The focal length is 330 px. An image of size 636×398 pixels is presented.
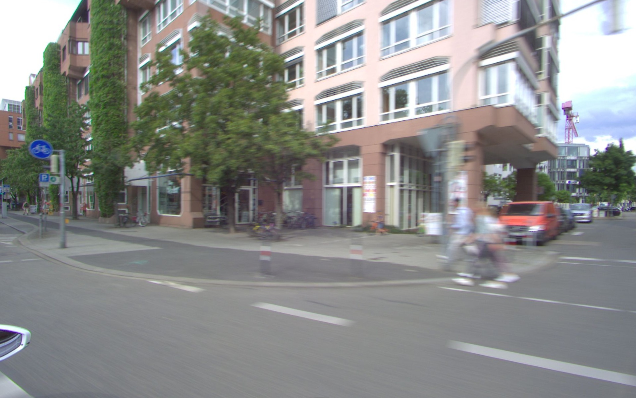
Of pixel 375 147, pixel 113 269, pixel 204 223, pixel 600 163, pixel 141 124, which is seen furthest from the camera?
pixel 600 163

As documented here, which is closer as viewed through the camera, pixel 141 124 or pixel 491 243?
pixel 491 243

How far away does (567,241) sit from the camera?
1542 cm

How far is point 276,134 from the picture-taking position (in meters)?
13.6

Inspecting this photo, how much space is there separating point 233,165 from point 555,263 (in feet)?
40.9

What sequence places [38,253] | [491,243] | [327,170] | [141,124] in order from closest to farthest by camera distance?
[491,243] < [38,253] < [141,124] < [327,170]

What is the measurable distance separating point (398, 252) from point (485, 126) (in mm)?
7797

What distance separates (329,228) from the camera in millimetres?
20379

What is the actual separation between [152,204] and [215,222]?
7048 mm

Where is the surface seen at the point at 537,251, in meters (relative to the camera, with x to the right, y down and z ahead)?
(7.46, 1.53, 11.09)

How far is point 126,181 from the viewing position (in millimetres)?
20794

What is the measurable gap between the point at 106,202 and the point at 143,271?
2076 centimetres

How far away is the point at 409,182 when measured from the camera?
2041 centimetres

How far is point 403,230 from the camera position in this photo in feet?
61.8

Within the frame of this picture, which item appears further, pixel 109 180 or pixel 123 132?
pixel 123 132

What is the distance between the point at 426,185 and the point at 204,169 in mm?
13820

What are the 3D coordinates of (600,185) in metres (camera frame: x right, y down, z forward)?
(37.70, -2.54, 43.46)

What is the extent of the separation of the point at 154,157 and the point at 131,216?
505 inches

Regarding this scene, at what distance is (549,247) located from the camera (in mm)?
13437

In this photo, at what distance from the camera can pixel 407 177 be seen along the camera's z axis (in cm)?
1928

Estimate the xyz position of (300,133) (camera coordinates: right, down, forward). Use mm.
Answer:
(-766, -3017, 14364)

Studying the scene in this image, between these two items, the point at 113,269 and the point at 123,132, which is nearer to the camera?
the point at 113,269

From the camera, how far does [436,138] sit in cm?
837
